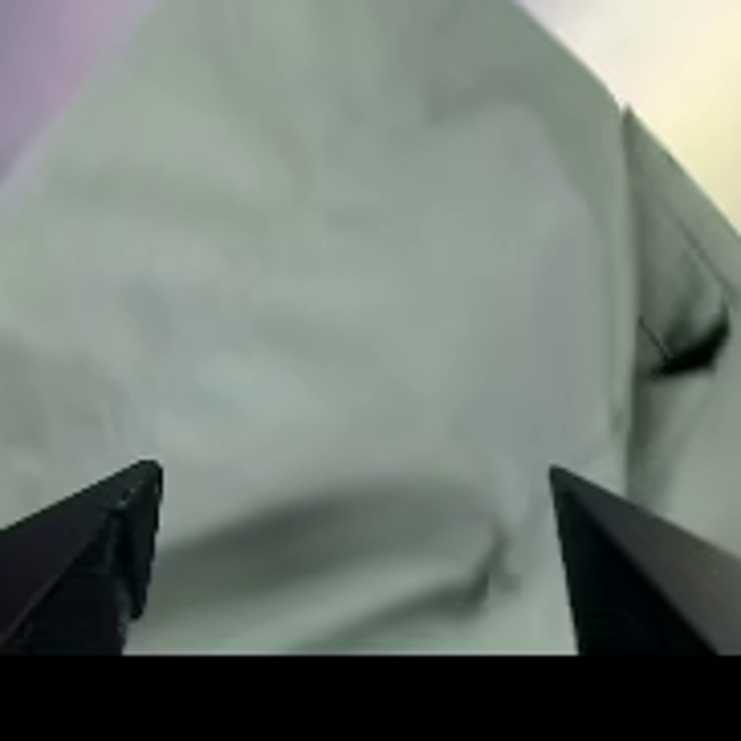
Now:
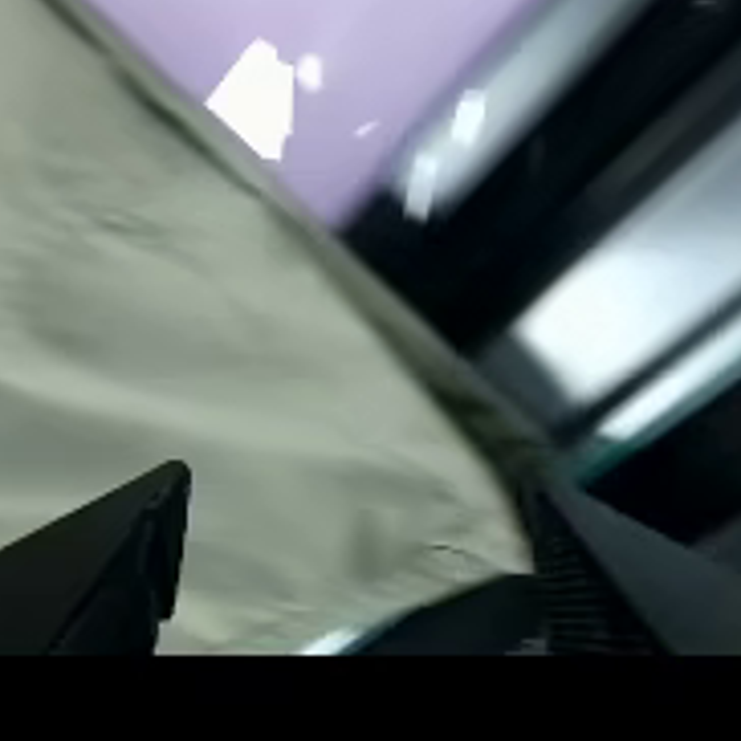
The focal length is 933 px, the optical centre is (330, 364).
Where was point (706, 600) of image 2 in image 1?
on the gripper
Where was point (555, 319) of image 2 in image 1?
out of view
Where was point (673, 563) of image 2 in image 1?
on the gripper
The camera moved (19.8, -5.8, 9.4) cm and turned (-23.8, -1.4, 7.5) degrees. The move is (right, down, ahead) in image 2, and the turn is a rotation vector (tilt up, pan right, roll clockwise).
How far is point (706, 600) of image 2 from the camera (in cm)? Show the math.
Same point in image 1: it moves with the camera, so can't triangulate
Estimated depth ≈ 11.1 cm
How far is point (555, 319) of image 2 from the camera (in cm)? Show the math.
Same point in image 1: out of view, so can't triangulate
Estimated depth ≈ 21.1 cm
